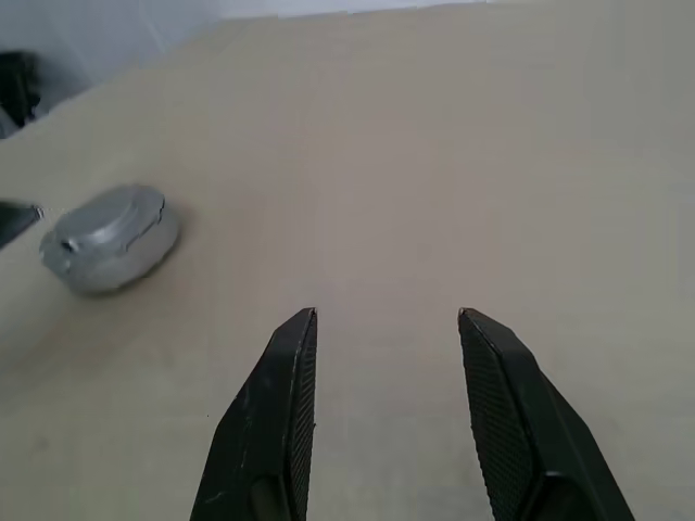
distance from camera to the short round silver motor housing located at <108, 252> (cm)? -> 27.1 cm.
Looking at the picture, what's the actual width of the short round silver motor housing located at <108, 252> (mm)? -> 83 mm.
